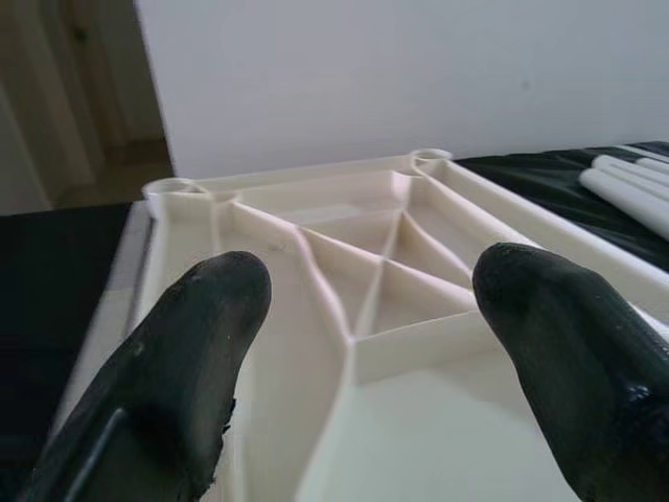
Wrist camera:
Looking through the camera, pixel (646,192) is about 0.453 m away.
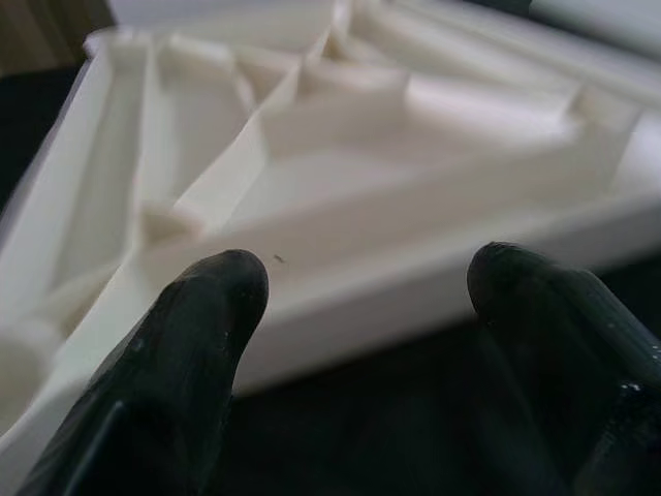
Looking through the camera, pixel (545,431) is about 0.071 m away.
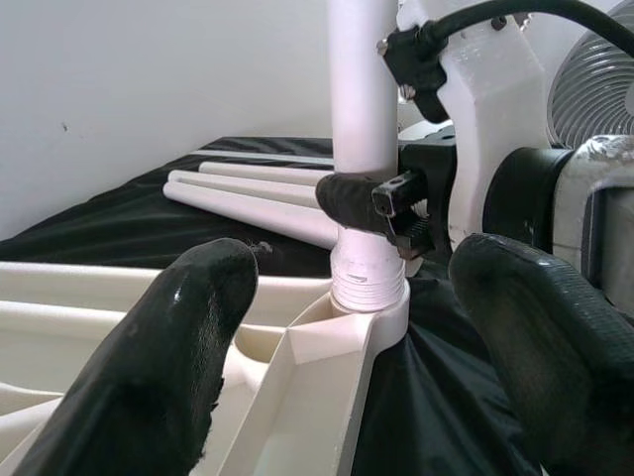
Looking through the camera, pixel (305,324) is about 0.243 m away.
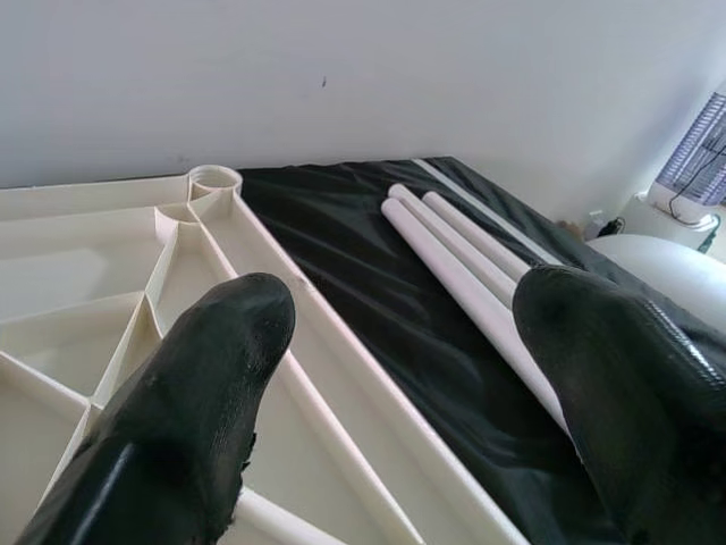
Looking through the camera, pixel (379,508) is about 0.249 m away.
